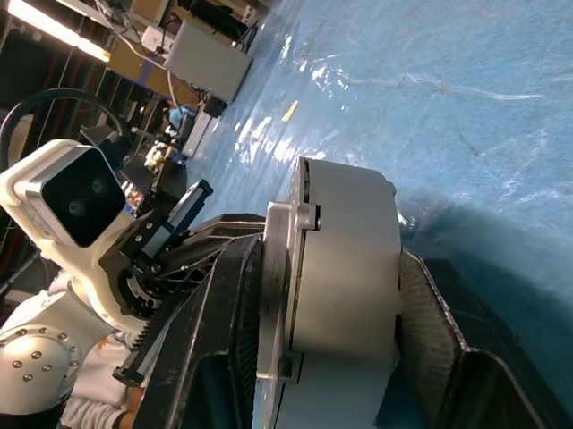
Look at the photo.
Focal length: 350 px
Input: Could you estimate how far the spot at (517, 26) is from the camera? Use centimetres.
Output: 13.3 cm
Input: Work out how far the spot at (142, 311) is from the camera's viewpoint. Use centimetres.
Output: 18.5 cm
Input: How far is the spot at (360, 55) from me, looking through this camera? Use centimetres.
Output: 25.7 cm
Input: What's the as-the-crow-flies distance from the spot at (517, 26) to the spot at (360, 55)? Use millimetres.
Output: 136 mm
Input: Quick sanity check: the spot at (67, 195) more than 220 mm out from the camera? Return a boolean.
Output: false
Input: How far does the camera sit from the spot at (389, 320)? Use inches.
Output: 3.2 in
